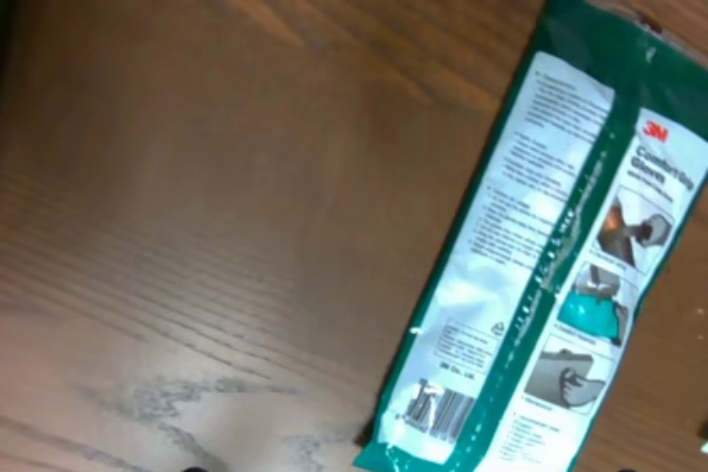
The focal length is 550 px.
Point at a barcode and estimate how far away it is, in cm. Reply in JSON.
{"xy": [440, 408], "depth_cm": 32.6}
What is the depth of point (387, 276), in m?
0.32
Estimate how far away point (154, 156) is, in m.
0.29
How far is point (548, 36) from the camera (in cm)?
30.9
